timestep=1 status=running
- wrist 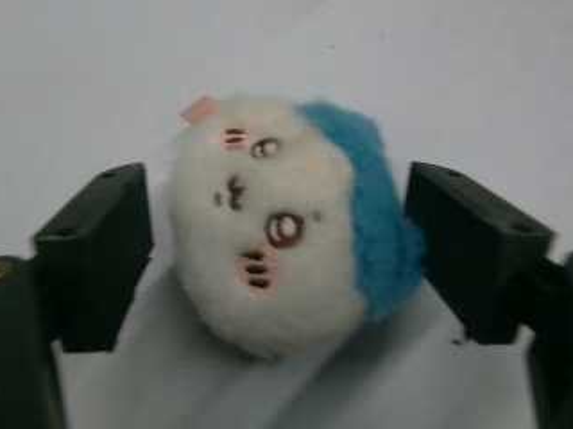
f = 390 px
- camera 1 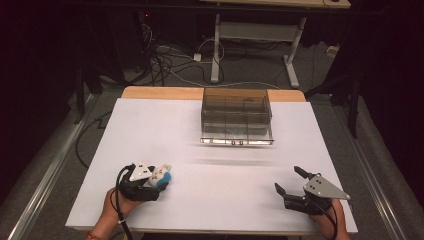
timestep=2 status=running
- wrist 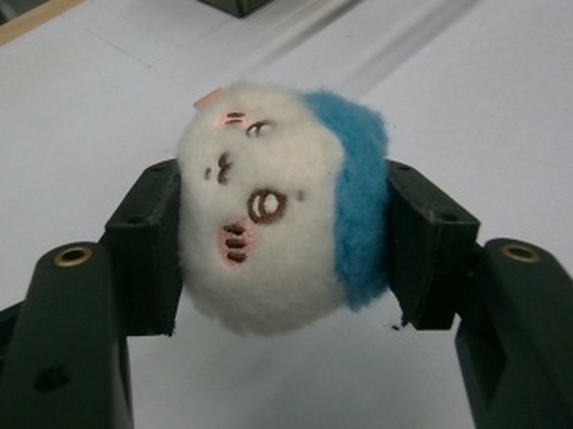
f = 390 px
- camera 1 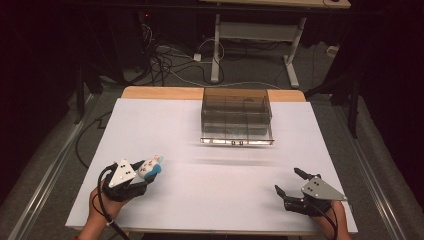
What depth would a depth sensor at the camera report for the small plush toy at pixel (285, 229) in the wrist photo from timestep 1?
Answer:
~87 millimetres
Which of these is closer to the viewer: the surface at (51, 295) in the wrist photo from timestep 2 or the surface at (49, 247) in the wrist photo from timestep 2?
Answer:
The surface at (51, 295) in the wrist photo from timestep 2
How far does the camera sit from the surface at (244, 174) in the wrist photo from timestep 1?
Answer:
~91 millimetres
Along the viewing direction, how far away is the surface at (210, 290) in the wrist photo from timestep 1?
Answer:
~84 millimetres
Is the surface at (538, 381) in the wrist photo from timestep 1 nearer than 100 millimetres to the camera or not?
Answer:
Yes
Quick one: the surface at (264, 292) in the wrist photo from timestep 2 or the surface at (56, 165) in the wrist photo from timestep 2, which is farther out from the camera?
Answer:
The surface at (56, 165) in the wrist photo from timestep 2
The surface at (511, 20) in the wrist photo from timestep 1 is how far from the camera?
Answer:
~153 millimetres
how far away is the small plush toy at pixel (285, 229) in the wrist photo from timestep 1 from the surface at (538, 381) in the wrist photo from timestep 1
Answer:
~52 millimetres
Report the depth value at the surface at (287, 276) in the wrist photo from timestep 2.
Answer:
~93 millimetres
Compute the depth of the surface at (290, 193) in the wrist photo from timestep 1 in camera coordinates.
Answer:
~88 millimetres
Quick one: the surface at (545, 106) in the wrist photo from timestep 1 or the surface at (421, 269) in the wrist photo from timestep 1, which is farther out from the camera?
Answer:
The surface at (545, 106) in the wrist photo from timestep 1
